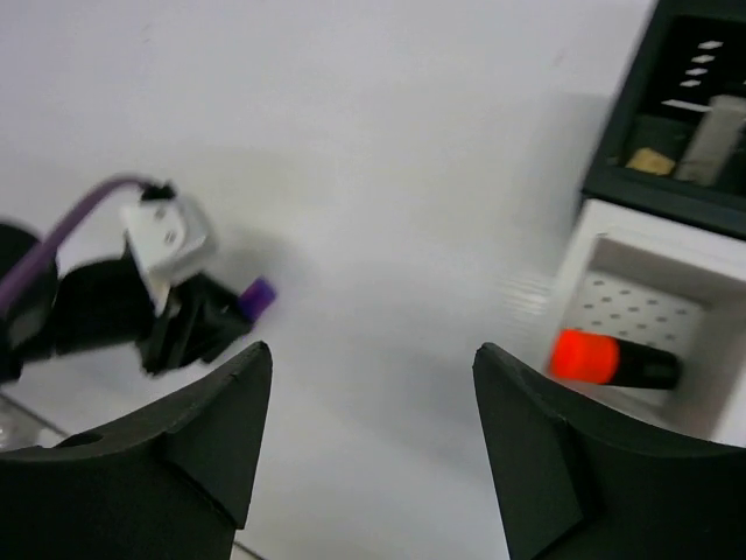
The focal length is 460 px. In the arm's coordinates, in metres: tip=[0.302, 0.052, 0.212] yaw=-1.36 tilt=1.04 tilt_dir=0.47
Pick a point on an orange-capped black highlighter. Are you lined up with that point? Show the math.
Orange-capped black highlighter: at (612, 361)
Where the gripper would land if lowered vertically: (493, 347)
Gap right in the picture ~ 0.077 m
Gap up in the picture ~ -0.006 m
Picture right, in the arm's axes = (cos(yaw), sin(yaw)) = (cos(-1.36), sin(-1.36)) = (0.209, -0.978)
Picture up, in the arm's axes = (-sin(yaw), cos(yaw)) = (0.978, 0.209)
Move = gap right * picture right + gap up * picture up = 0.077 * (0.209, -0.978) + (-0.006) * (0.978, 0.209) = (0.010, -0.077) m
Target = tip + move = (0.302, 0.052) + (0.010, -0.077) = (0.312, -0.025) m
Length of the move = sqrt(0.010**2 + (-0.077)**2) = 0.078 m
Lined up (within 0.02 m)? 0.078 >= 0.02, so no
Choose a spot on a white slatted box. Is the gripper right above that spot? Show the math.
White slatted box: at (664, 240)
Where the gripper would land if lowered vertically: (493, 347)
Gap right in the picture ~ 0.100 m
Gap up in the picture ~ 0.048 m
Picture right, in the arm's axes = (cos(yaw), sin(yaw)) = (cos(-1.36), sin(-1.36)) = (0.209, -0.978)
Picture up, in the arm's axes = (-sin(yaw), cos(yaw)) = (0.978, 0.209)
Move = gap right * picture right + gap up * picture up = 0.100 * (0.209, -0.978) + 0.048 * (0.978, 0.209) = (0.068, -0.088) m
Target = tip + move = (0.302, 0.052) + (0.068, -0.088) = (0.370, -0.036) m
Length of the move = sqrt(0.068**2 + (-0.088)**2) = 0.111 m
Lined up (within 0.02 m)? 0.111 >= 0.02, so no
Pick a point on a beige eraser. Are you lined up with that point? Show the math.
Beige eraser: at (653, 162)
Where the gripper would land if lowered vertically: (493, 347)
Gap right in the picture ~ 0.113 m
Gap up in the picture ~ 0.118 m
Picture right, in the arm's axes = (cos(yaw), sin(yaw)) = (cos(-1.36), sin(-1.36)) = (0.209, -0.978)
Picture up, in the arm's axes = (-sin(yaw), cos(yaw)) = (0.978, 0.209)
Move = gap right * picture right + gap up * picture up = 0.113 * (0.209, -0.978) + 0.118 * (0.978, 0.209) = (0.139, -0.086) m
Target = tip + move = (0.302, 0.052) + (0.139, -0.086) = (0.441, -0.034) m
Length of the move = sqrt(0.139**2 + (-0.086)**2) = 0.163 m
Lined up (within 0.02 m)? 0.163 >= 0.02, so no
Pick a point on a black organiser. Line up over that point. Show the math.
Black organiser: at (653, 191)
Where the gripper would land if lowered vertically: (493, 347)
Gap right in the picture ~ 0.097 m
Gap up in the picture ~ 0.072 m
Picture right, in the arm's axes = (cos(yaw), sin(yaw)) = (cos(-1.36), sin(-1.36)) = (0.209, -0.978)
Picture up, in the arm's axes = (-sin(yaw), cos(yaw)) = (0.978, 0.209)
Move = gap right * picture right + gap up * picture up = 0.097 * (0.209, -0.978) + 0.072 * (0.978, 0.209) = (0.091, -0.080) m
Target = tip + move = (0.302, 0.052) + (0.091, -0.080) = (0.393, -0.028) m
Length of the move = sqrt(0.091**2 + (-0.080)**2) = 0.121 m
Lined up before the move (within 0.02 m)? 0.121 >= 0.02, so no
